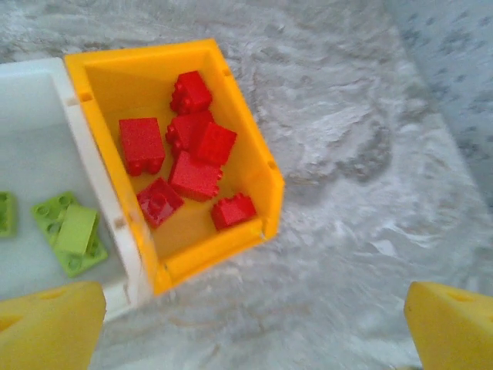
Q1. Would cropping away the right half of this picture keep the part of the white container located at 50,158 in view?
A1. yes

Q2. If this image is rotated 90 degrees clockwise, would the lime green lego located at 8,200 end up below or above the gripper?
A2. above

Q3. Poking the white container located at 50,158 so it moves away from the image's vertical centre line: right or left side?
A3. right

